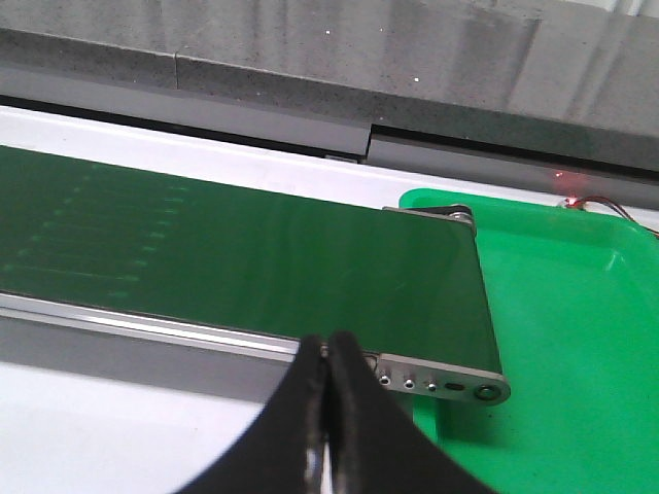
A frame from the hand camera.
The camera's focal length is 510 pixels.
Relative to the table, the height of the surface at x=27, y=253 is 2.9 inches.
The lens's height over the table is 12.4 inches.
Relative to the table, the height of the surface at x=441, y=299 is 2.8 inches.
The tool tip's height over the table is 8.6 inches.
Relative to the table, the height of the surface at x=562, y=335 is 0.0 inches.
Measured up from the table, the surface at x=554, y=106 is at 3.7 inches.
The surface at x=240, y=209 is 2.8 inches above the table.
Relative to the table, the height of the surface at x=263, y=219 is 2.8 inches.
